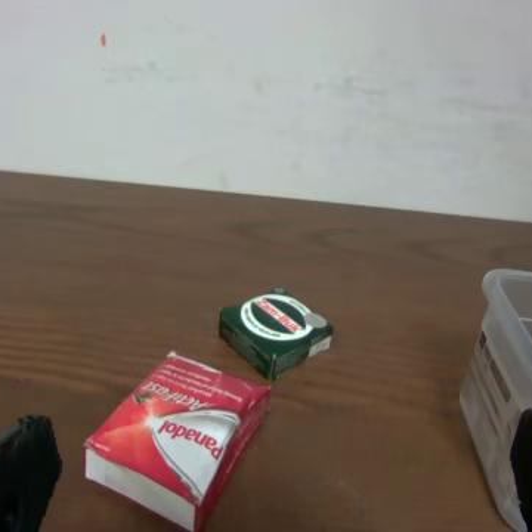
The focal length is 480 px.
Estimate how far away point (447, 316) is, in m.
0.431
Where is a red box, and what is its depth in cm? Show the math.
Location: (167, 445)
Edges: (136, 500), (208, 367)
Size in pixels = sqrt((208 - 136)**2 + (500 - 367)**2) = 151 px
Actual size ~ 8.2 cm
Depth = focal length * actual size / size in pixels = 480 * 8.2 / 151 = 26.1 cm
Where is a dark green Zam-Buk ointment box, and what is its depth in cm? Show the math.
Location: (275, 331)
Edges: (246, 303), (306, 358)
Size in pixels = sqrt((306 - 246)**2 + (358 - 303)**2) = 81 px
Actual size ~ 6.1 cm
Depth = focal length * actual size / size in pixels = 480 * 6.1 / 81 = 36.1 cm
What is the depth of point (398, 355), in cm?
37.9
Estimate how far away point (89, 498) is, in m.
0.256
